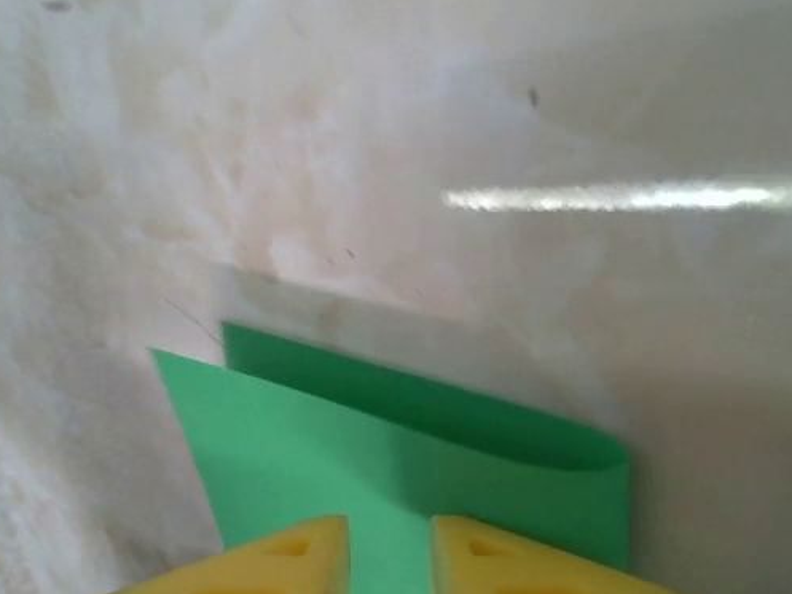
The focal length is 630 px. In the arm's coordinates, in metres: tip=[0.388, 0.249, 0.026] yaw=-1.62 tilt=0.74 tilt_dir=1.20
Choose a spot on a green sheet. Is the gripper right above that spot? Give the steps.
Green sheet: pixel (356, 430)
Where the gripper would land: (446, 505)
Error right in the image ~ -0.020 m
Error up in the image ~ 0.008 m
Image right, in the arm's axes = (cos(yaw), sin(yaw)) = (cos(-1.62), sin(-1.62)) = (-0.049, -0.999)
Image up, in the arm's axes = (-sin(yaw), cos(yaw)) = (0.999, -0.049)
Move = error right * image right + error up * image up = -0.020 * (-0.049, -0.999) + 0.008 * (0.999, -0.049) = (0.009, 0.020) m
Goal = tip + move = (0.388, 0.249) + (0.009, 0.020) = (0.397, 0.269) m
Length of the move = sqrt(0.009**2 + 0.020**2) = 0.022 m
Lined up (within 0.02 m)? 0.022 >= 0.02, so no
